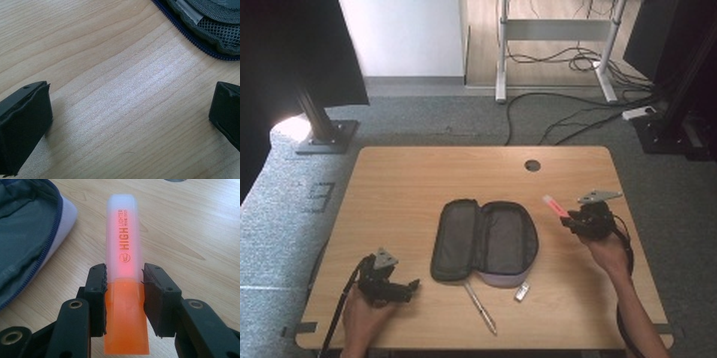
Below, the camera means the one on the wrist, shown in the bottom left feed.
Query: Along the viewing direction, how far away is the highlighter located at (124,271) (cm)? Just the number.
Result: 9.2
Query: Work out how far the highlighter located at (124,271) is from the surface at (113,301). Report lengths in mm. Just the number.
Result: 18
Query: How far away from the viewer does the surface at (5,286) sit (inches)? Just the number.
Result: 6.0
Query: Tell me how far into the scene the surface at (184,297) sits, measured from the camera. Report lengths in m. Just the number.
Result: 0.168
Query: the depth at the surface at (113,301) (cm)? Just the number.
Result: 8.4
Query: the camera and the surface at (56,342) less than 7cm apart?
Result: yes
